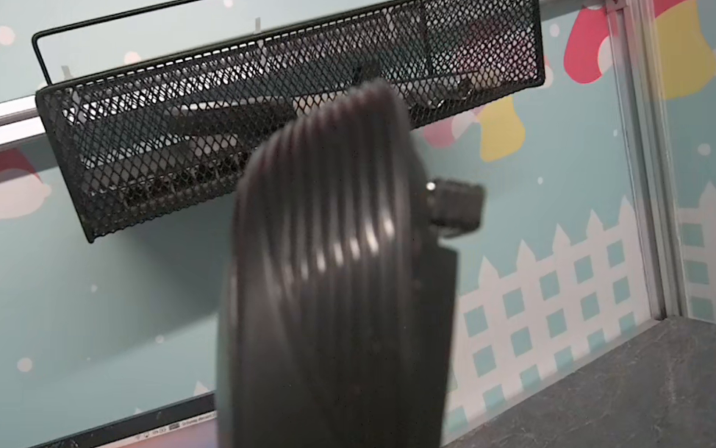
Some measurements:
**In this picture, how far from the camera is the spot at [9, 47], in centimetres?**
The camera is 39.9 centimetres from the spot at [9, 47].

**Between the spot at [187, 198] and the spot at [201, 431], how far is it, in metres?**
0.149 metres

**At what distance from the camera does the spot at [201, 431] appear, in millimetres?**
It's about 322 millimetres away.

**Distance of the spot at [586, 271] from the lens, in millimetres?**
698 millimetres, roughly.

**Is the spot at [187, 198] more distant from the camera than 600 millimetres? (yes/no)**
No

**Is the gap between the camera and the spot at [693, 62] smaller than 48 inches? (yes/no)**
Yes

